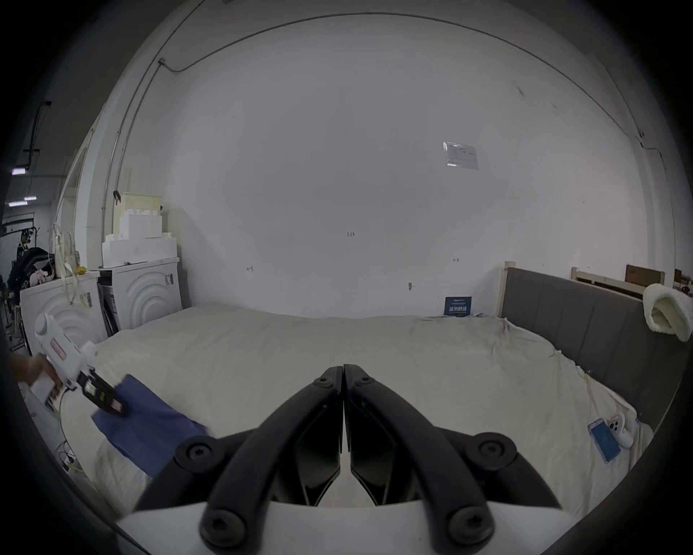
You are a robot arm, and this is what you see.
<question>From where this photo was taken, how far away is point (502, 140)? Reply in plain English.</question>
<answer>Looking through the camera, point (502, 140) is about 90.4 centimeters away.</answer>
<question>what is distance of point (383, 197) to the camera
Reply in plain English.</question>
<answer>The distance from the camera to point (383, 197) is 107.8 centimeters.</answer>
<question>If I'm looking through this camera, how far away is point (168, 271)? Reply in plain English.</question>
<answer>From where the picture was taken, point (168, 271) is about 106.6 centimeters away.</answer>
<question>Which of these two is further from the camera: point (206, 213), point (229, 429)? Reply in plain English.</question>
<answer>Looking at point (206, 213) and point (229, 429), the one further back is point (206, 213).</answer>
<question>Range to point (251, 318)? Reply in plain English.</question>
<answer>From the lens, point (251, 318) is about 106.1 centimeters away.</answer>
